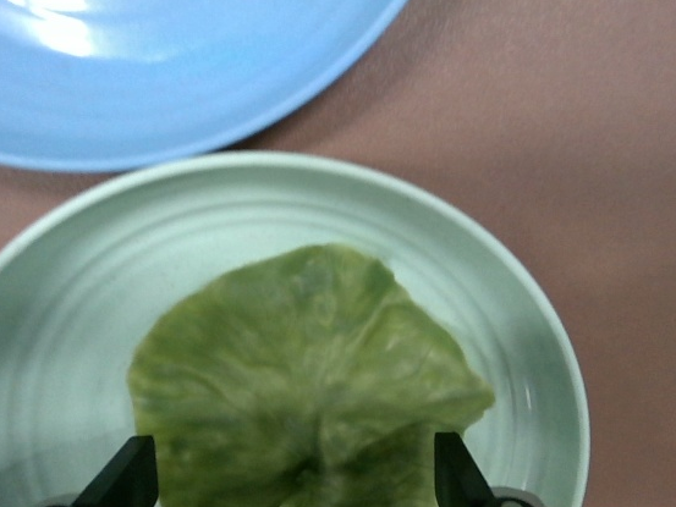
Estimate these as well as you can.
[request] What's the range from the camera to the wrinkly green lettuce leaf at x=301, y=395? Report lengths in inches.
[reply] 5.7 inches
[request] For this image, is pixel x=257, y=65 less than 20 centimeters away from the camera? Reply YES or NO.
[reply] YES
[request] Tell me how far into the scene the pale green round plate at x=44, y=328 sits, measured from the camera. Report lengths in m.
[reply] 0.135 meters
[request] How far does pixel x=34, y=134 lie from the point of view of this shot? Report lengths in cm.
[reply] 12.1 centimeters
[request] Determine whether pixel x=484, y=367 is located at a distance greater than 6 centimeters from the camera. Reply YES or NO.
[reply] YES
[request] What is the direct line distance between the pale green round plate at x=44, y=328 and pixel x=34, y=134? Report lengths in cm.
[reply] 5.5 centimeters
